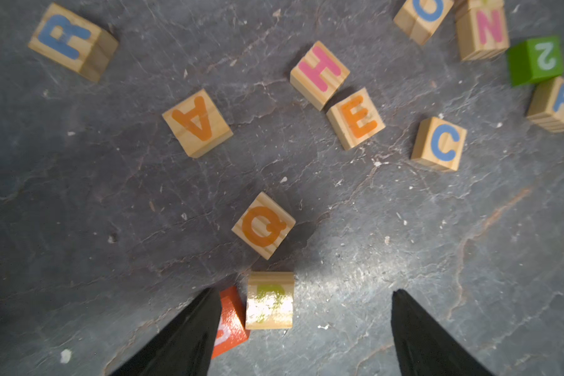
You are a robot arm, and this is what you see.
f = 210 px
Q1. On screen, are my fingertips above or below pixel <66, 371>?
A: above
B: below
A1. A

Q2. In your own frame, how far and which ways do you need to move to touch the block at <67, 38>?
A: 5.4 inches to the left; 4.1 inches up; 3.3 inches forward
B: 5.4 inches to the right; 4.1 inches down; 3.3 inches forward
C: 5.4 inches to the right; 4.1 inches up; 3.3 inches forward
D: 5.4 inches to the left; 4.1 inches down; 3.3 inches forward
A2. A

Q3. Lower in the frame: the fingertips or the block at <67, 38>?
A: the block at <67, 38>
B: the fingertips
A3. B

